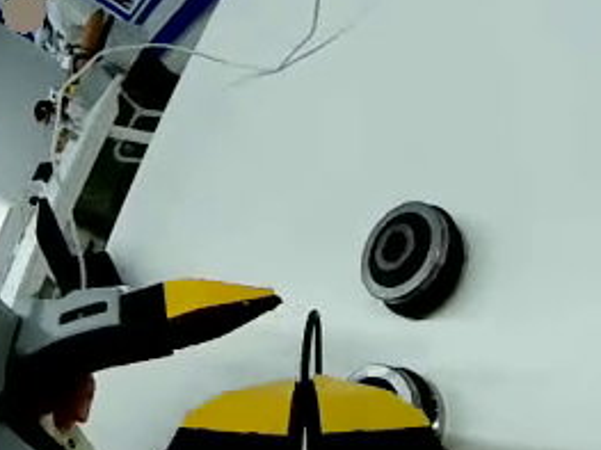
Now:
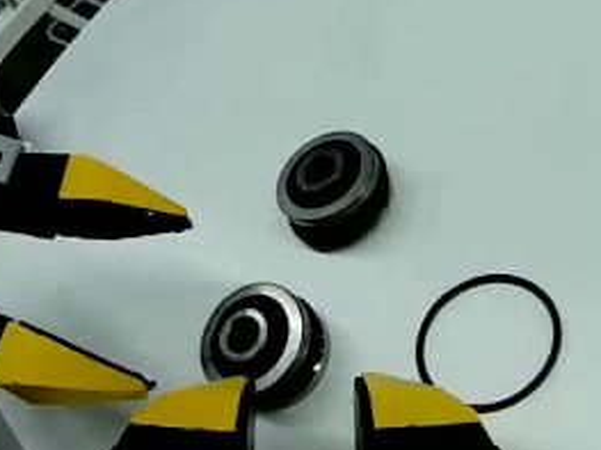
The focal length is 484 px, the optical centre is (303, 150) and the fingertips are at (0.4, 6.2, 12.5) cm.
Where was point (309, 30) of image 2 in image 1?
[352, 104]
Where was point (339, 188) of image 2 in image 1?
[416, 259]
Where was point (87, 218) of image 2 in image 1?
[196, 326]
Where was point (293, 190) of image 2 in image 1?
[376, 272]
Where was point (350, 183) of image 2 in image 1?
[426, 252]
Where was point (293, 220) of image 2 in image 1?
[384, 299]
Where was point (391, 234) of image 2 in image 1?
[474, 290]
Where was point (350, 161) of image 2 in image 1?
[420, 230]
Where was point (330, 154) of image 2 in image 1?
[400, 229]
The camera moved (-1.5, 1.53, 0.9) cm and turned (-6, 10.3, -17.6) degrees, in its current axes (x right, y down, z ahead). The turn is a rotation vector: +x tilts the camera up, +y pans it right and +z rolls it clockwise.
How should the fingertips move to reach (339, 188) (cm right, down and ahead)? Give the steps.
Same point in image 1: (416, 259)
Lens distortion: small
Corrected for the turn = (416, 259) rotated by (6, -10.3, 17.6) degrees = (298, 221)
Parallax in x = 298 - 339 = -41 px
Pixels from centre = 298 - 303 = -5 px
Depth = (focal length * move right - pixels from centre * move ahead) / parallax = (484 * (-1.5) - (-5) * 0.9) / (-41) = (-726 - (-4.5)) / (-41) = -721.5 / (-41) = 17.6 cm
Right of the camera = (x - centre x) * depth / focal length = (339 - 303) * 17.6 / 484 = 1.3 cm
Down from the camera = (y - centre y) * depth / focal length = (188 - 150) * 17.6 / 484 = 1.4 cm
Offset = (right, down, depth) - fingertips = (1.3, 1.4, 17.6) - (0.4, 6.2, 12.5) = (0.9, -4.8, 5.1) cm
If I closed now, would that point be between the fingertips? no
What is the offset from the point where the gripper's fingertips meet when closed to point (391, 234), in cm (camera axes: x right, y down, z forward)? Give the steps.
Same point in image 1: (474, 290)
Lens distortion: too large to triangulate
Depth by eye: about 16.8 cm
Right of the camera = (x - centre x) * depth / focal length = (391 - 303) * 16.8 / 484 = 3.1 cm
Down from the camera = (y - centre y) * depth / focal length = (234 - 150) * 16.8 / 484 = 2.9 cm
Offset = (right, down, depth) - fingertips = (3.1, 2.9, 16.8) - (0.4, 6.2, 12.5) = (2.7, -3.3, 4.3) cm
If I closed now, would that point be between the fingertips? no
